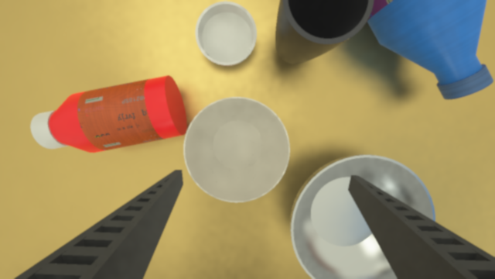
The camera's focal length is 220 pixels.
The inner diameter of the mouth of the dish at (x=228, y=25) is 5 cm.
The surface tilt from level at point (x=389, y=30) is 83 deg.
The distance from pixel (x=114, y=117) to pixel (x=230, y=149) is 10 cm.
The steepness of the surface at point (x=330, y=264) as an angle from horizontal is 43 deg.
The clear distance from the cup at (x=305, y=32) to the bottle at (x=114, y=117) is 9 cm.
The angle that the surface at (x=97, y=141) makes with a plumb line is 47 deg.
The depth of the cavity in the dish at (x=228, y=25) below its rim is 1 cm.
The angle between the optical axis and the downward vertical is 5 deg.
